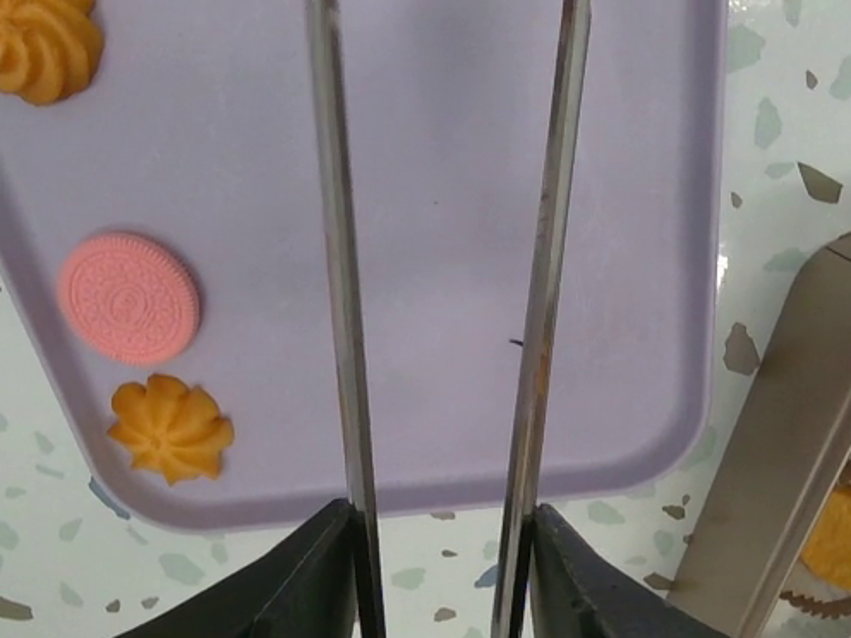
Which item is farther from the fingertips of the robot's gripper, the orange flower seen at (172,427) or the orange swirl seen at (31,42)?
The orange swirl.
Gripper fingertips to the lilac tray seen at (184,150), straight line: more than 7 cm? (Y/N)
Y.
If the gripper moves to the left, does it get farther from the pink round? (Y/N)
N.
